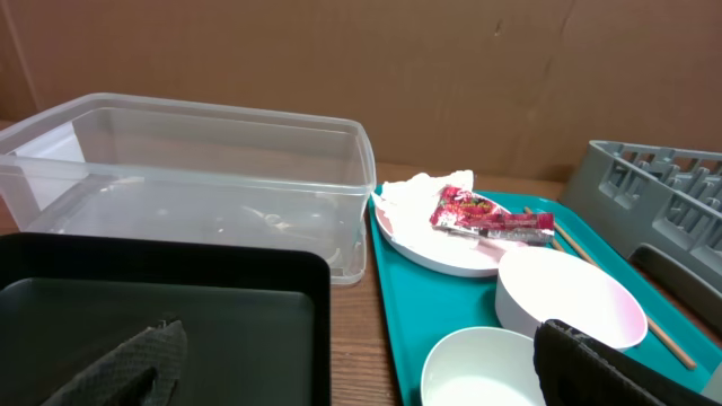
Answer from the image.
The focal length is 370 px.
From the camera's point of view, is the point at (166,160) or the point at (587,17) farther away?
point at (587,17)
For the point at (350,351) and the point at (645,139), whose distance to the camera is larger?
point at (645,139)
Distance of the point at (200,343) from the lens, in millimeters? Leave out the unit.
275
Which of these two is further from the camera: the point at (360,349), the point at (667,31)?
point at (667,31)
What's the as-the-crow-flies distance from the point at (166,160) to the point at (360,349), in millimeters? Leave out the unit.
341
